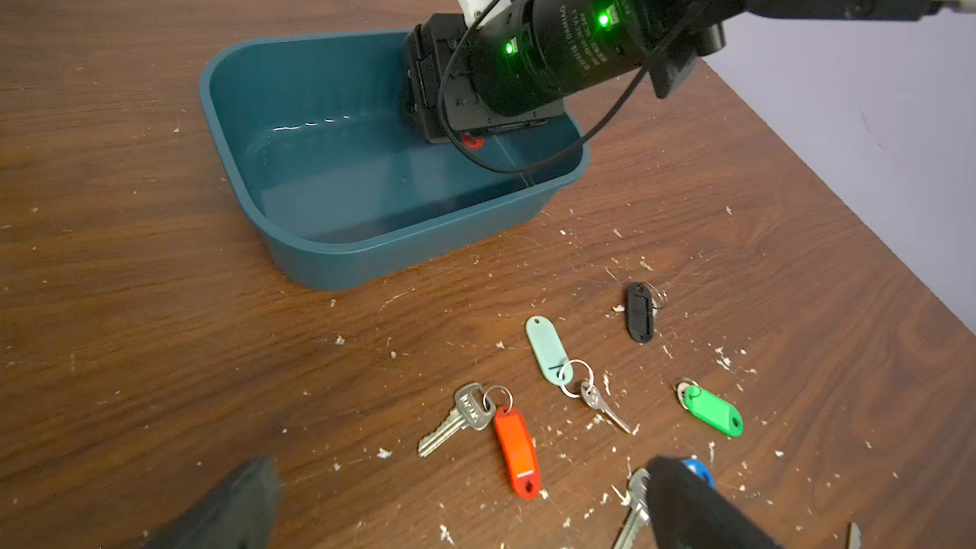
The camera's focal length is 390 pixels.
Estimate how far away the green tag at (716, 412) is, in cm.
28.9
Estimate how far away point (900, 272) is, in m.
0.481
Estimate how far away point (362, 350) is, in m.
0.240
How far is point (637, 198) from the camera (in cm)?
39.9
